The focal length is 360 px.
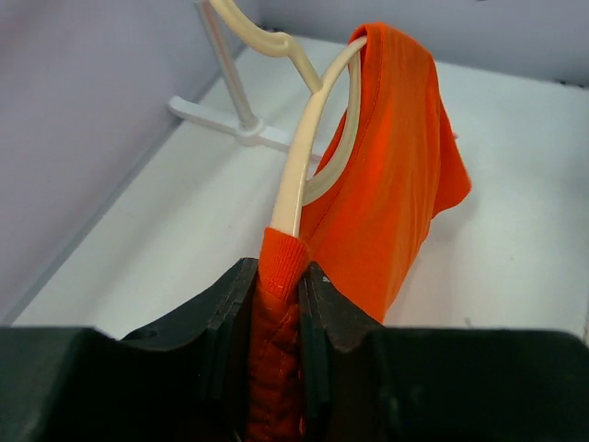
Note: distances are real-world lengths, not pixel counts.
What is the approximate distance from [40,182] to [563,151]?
2.616 feet

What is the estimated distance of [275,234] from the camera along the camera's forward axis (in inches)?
4.76

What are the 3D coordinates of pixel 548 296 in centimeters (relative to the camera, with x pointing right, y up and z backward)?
(32.5, -8.9, -44.9)

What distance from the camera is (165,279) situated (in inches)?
21.02

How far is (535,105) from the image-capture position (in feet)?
2.00

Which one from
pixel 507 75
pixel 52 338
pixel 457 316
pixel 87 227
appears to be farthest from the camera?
pixel 507 75

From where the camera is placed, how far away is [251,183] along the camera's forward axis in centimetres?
60.3

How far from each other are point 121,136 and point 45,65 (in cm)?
16.2

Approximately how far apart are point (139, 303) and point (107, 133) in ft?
0.96

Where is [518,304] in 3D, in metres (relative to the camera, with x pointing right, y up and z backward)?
(0.287, -0.098, -0.449)

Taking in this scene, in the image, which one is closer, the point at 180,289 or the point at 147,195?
the point at 180,289

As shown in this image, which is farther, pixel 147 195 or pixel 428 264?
pixel 147 195

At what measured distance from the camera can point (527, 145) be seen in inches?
22.41

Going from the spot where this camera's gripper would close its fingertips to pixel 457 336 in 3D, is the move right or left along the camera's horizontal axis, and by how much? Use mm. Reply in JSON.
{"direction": "right", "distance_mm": 21}

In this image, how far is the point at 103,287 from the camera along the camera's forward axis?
0.54m

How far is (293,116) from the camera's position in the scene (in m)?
0.67

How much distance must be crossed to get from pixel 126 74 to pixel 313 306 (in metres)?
0.63

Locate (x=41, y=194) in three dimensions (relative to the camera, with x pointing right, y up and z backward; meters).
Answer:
(-0.373, 0.047, -0.532)

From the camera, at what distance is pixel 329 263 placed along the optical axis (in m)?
0.18

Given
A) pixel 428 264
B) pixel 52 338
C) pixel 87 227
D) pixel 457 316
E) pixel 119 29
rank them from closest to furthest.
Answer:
1. pixel 52 338
2. pixel 457 316
3. pixel 428 264
4. pixel 119 29
5. pixel 87 227

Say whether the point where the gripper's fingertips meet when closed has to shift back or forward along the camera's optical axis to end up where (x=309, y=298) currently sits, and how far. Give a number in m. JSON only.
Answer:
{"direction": "back", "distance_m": 0.050}

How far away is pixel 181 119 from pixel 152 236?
263 millimetres

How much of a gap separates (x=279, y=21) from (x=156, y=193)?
529 millimetres

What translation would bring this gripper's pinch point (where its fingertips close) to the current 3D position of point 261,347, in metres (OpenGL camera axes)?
(-0.004, -0.021, 0.037)

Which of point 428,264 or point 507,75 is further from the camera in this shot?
point 507,75

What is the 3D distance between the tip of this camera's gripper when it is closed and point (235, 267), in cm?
2.6

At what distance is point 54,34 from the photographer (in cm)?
47.6
